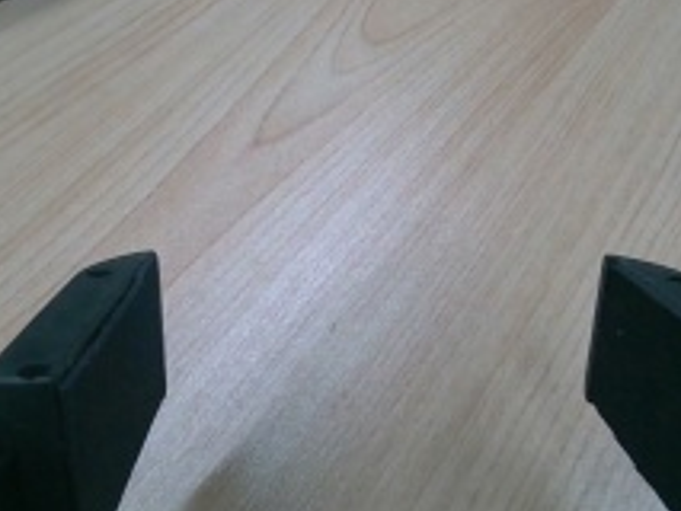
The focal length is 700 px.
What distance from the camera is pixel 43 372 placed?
0.068 meters

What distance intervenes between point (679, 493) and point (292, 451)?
0.060m

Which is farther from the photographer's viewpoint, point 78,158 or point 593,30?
point 593,30

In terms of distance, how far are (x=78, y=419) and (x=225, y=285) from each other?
69 millimetres

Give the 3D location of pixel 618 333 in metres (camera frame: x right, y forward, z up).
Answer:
(0.036, 0.092, -0.010)

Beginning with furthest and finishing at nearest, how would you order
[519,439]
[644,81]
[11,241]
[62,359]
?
1. [644,81]
2. [11,241]
3. [519,439]
4. [62,359]

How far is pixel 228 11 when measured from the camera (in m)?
0.192

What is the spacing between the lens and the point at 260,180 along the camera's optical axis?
15.4 cm

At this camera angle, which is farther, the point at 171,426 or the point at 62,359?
the point at 171,426

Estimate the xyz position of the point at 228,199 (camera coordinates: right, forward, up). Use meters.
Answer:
(-0.025, 0.151, 0.012)

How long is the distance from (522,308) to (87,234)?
0.296ft

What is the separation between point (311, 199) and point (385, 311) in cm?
3.2

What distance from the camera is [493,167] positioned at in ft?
0.516

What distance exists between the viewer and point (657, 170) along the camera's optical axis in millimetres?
157

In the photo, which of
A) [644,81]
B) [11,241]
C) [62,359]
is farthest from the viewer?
[644,81]

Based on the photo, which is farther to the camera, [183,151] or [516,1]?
[516,1]

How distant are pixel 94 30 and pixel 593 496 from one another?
165 millimetres

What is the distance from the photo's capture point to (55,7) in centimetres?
19.3

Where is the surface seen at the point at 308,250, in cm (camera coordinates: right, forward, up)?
(-0.7, 14.3, 0.1)

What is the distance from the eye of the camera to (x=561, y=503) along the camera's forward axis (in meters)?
0.113

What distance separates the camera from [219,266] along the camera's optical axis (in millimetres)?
140

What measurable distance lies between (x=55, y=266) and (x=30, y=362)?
0.250 feet

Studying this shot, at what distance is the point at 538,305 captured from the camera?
5.34 inches
